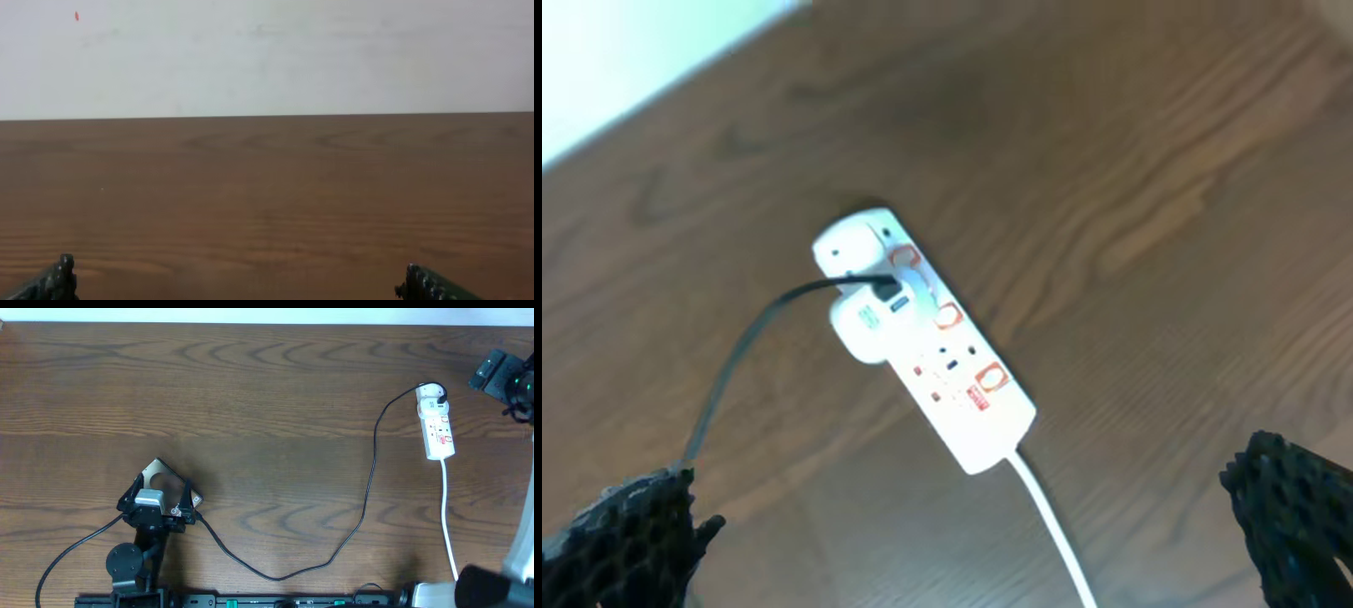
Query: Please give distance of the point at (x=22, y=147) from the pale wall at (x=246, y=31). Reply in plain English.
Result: ~38.5 centimetres
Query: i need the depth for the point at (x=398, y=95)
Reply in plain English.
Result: 66.7 centimetres or so.
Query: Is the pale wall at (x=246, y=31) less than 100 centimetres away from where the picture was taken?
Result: yes
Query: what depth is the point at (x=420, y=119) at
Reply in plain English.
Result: Roughly 66.8 centimetres from the viewpoint.
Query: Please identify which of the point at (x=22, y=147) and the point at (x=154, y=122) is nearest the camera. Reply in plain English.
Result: Should be the point at (x=22, y=147).
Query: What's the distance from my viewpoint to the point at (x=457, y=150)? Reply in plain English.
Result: Roughly 55.7 centimetres from the viewpoint.
